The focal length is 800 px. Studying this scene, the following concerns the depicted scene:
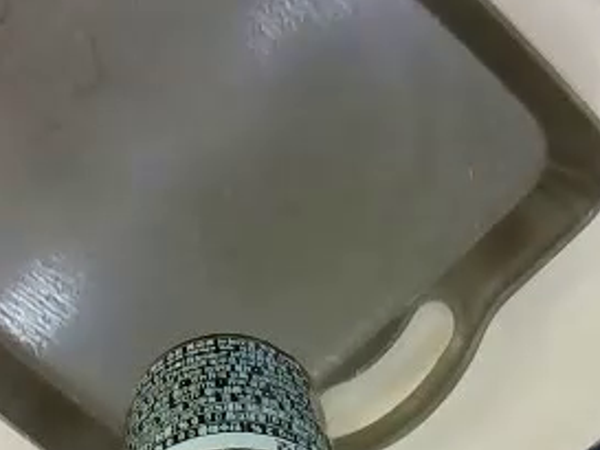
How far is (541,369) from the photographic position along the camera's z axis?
0.366m

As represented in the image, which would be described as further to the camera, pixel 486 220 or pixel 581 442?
pixel 581 442

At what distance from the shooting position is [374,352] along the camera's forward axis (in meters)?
0.366

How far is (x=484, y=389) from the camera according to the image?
0.371 meters

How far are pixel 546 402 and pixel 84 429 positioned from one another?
0.232m

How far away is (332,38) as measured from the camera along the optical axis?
318 millimetres

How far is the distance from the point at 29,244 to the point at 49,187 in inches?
1.23

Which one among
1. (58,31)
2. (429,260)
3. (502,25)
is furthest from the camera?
(429,260)

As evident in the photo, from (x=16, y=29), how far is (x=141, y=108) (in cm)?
6.5

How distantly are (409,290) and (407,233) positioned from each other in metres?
0.027

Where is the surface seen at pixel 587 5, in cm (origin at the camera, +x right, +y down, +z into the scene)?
(12.0, -9.2, 30.9)

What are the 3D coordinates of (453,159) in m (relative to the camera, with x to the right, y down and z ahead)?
(0.065, -0.028, 0.333)

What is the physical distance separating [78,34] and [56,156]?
0.056m

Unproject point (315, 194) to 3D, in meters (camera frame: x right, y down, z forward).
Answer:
(0.007, -0.013, 0.341)

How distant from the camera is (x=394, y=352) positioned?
1.191ft

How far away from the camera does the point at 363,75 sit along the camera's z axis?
12.70 inches

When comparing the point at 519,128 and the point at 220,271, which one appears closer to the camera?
the point at 519,128

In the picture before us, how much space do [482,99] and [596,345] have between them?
131 millimetres

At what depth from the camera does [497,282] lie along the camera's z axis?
340mm

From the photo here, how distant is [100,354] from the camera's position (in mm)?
376

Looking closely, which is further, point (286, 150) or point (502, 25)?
point (286, 150)

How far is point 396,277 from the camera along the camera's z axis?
1.159ft

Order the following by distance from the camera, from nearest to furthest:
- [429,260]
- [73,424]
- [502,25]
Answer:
[502,25]
[429,260]
[73,424]
